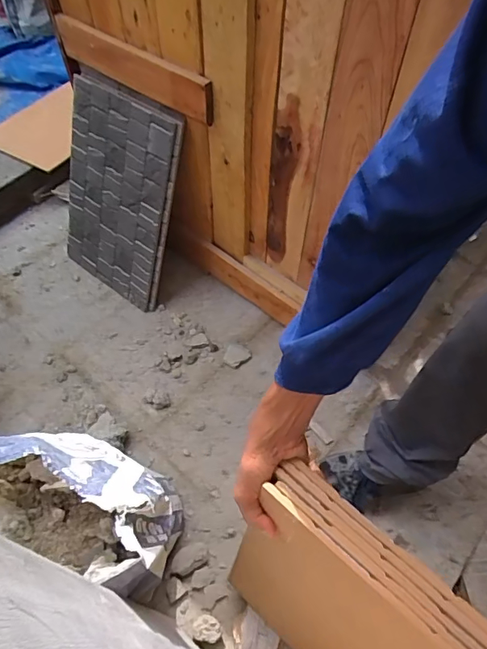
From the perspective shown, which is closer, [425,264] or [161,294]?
[425,264]

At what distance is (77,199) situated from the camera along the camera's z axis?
3.751 ft

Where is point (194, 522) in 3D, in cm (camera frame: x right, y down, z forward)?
(-8.9, 36.2, 86.2)

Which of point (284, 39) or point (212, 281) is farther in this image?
point (212, 281)

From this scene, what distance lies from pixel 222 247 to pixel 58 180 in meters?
0.554

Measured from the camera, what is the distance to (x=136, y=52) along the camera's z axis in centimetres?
85.9

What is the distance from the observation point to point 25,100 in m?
1.677

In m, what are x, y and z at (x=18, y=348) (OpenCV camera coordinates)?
(-0.514, 0.055, 1.081)

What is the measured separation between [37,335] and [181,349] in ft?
1.121

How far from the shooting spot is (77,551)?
0.497m

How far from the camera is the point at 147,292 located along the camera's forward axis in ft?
3.649

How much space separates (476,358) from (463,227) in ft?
1.031

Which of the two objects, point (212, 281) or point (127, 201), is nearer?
point (127, 201)

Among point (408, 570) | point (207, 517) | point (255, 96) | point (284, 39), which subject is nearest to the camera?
point (408, 570)

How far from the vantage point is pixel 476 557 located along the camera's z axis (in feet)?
2.737

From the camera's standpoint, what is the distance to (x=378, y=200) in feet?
0.984

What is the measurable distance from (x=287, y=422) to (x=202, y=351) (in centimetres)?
65.2

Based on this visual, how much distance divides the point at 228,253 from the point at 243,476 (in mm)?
711

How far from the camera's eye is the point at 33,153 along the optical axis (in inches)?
52.98

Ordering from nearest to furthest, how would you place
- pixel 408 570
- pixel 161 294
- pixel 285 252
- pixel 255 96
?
pixel 408 570 < pixel 255 96 < pixel 285 252 < pixel 161 294

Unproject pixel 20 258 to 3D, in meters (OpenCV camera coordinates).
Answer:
(-0.583, -0.173, 1.233)

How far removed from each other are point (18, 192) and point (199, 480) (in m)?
0.913

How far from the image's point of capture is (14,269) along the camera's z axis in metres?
1.210
